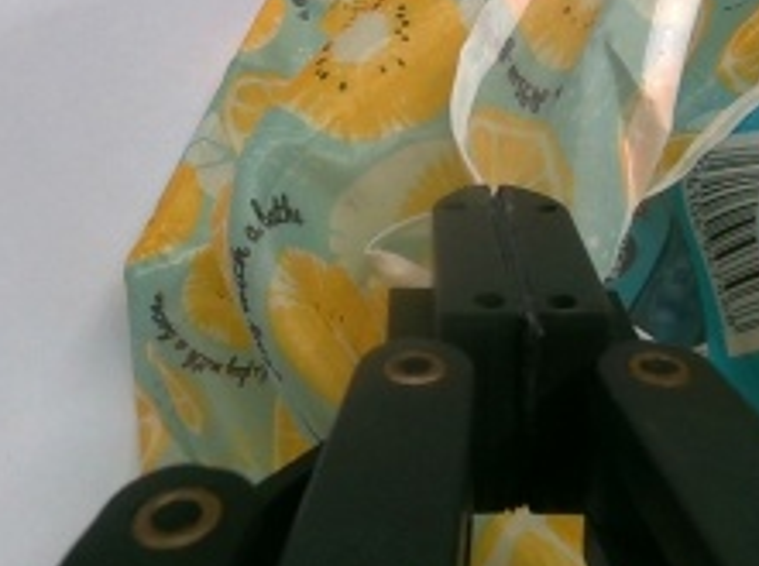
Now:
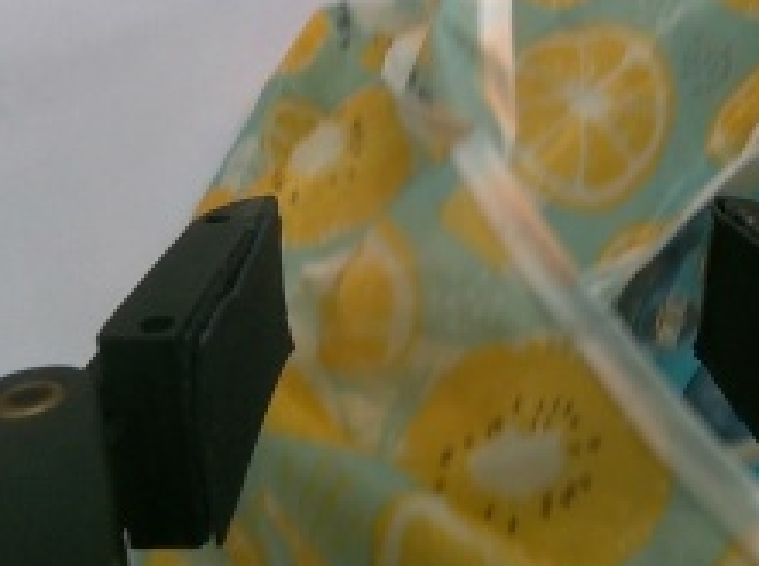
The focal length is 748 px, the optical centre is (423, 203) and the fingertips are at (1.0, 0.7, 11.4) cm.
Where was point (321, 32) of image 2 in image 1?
[278, 9]
